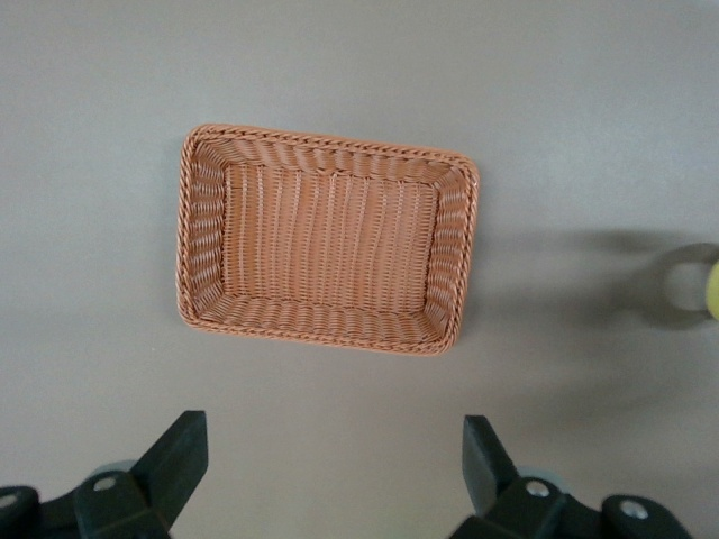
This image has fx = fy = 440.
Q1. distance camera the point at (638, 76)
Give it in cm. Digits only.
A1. 53.9

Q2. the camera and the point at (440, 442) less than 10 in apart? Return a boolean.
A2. False

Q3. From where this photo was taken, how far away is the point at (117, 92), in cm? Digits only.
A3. 53.8

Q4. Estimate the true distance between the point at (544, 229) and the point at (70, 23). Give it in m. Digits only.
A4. 0.644

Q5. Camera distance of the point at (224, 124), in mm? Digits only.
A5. 494

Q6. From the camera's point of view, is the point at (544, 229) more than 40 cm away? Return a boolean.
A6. True

